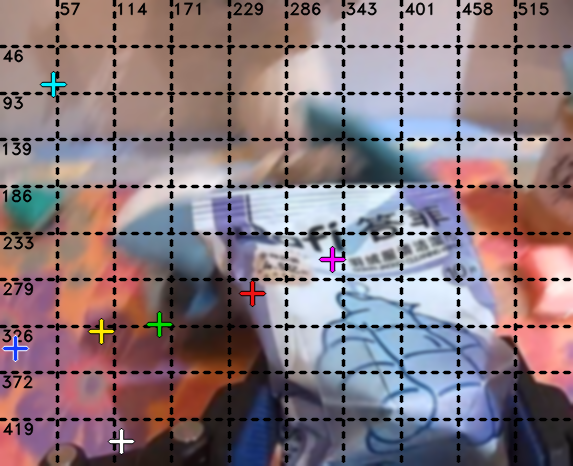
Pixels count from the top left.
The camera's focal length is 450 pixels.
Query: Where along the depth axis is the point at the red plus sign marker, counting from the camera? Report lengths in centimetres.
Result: around 11.0 cm
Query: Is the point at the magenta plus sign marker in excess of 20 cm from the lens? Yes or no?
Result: no
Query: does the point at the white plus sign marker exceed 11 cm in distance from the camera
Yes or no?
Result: yes
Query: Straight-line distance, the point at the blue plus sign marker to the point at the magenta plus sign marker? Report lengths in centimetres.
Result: around 25.1 cm
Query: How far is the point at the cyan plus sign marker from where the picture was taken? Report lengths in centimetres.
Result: around 45.2 cm
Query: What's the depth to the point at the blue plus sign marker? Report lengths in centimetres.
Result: around 25.3 cm
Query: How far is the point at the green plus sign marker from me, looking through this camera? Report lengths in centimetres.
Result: around 27.6 cm
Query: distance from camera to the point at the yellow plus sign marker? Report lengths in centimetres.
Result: around 26.9 cm
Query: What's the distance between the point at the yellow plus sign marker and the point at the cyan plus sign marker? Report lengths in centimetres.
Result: around 33.4 cm
